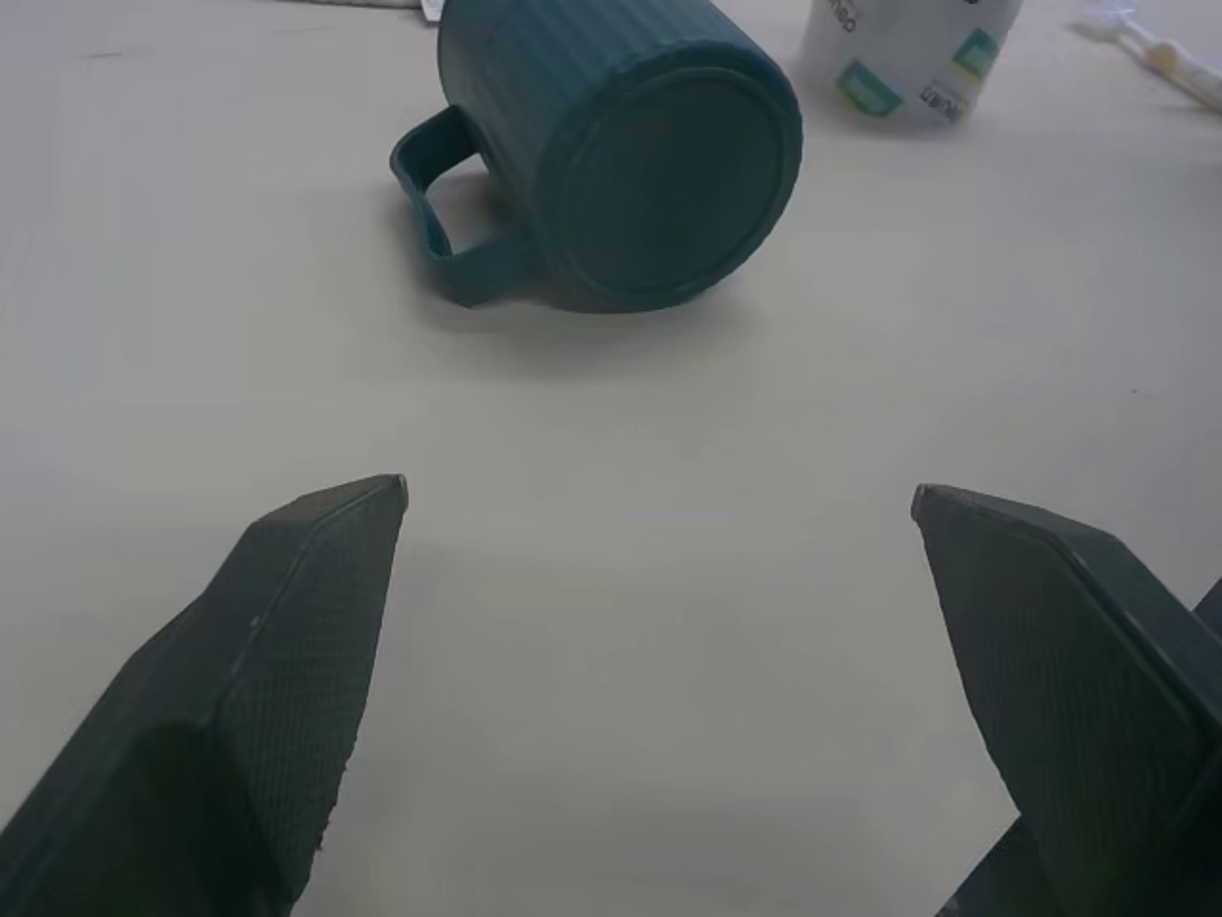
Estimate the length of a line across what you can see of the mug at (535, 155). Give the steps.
True size ≈ 11.0 cm
Endpoints: (392, 155), (800, 155)
Apparent size = 800 − 392 = 408 px
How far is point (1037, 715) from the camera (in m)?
0.071
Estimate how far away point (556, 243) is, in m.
0.174
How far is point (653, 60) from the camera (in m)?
0.152
